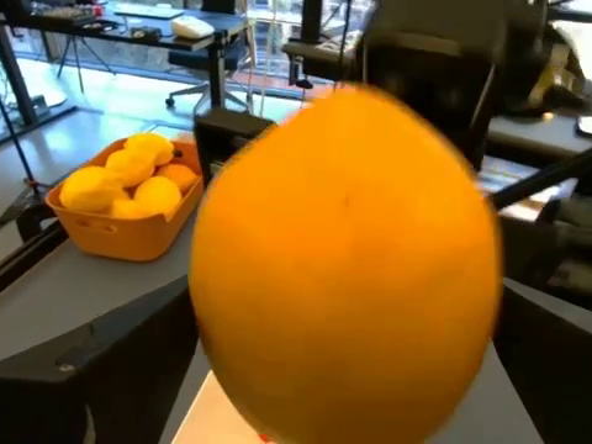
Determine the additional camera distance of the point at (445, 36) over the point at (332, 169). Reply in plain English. Approximately 6 centimeters.
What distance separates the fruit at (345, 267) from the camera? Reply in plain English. Somewhere near 7 centimeters.
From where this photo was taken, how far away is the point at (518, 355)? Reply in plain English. It's roughly 9 centimeters from the lens.
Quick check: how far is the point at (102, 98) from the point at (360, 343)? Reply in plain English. Around 375 centimeters, point to point.
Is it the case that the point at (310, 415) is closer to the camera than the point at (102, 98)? yes
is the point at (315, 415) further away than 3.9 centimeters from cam yes
